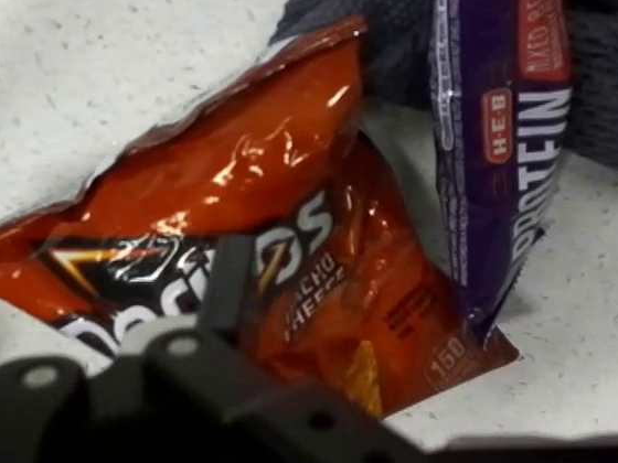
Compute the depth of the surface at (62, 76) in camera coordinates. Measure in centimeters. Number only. 24.0
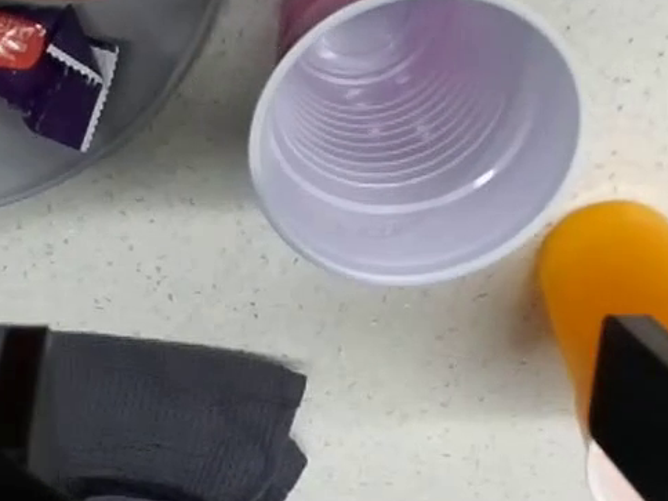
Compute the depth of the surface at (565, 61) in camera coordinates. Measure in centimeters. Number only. 28.0
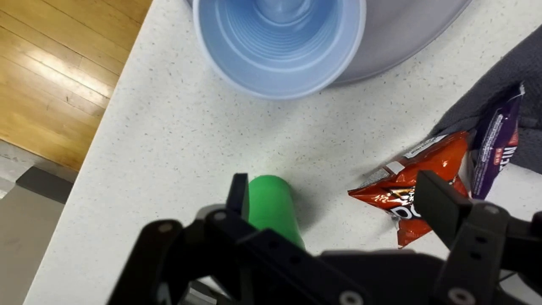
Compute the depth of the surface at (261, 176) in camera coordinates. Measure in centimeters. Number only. 38.4
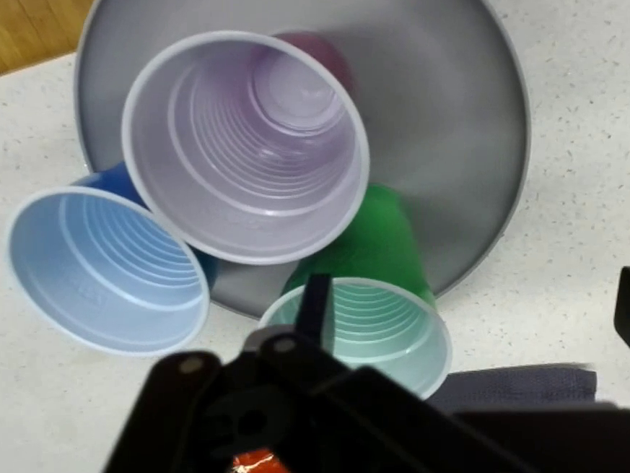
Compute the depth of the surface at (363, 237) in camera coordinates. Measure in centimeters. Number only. 26.5
